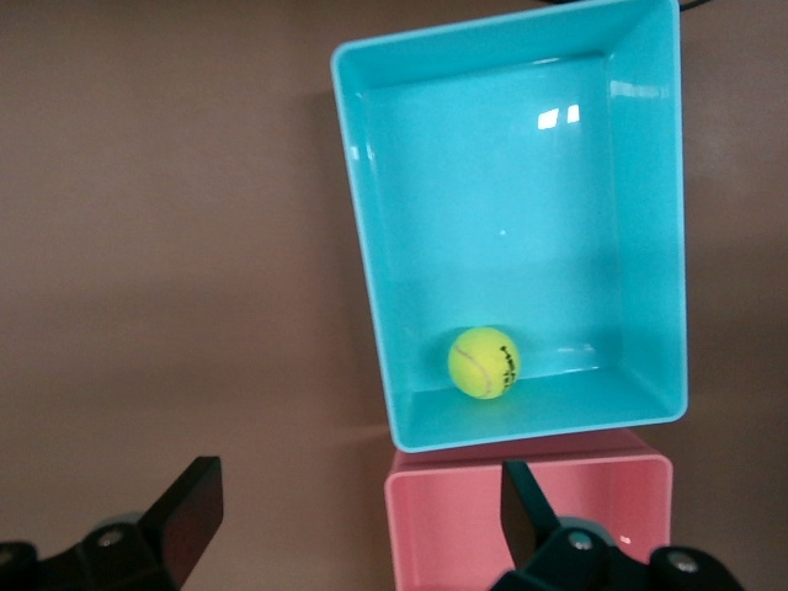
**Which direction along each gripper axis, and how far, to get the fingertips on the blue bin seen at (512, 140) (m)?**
0.119 right; 0.170 up; 0.289 forward

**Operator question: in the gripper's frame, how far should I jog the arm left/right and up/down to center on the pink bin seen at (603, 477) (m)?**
0.232 right; 0.168 down

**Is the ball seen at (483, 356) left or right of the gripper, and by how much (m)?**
0.089 right

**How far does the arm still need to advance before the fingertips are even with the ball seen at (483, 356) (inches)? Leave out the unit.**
10.1

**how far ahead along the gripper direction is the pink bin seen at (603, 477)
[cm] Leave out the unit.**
31.6

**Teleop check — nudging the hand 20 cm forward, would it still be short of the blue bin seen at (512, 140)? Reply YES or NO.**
YES

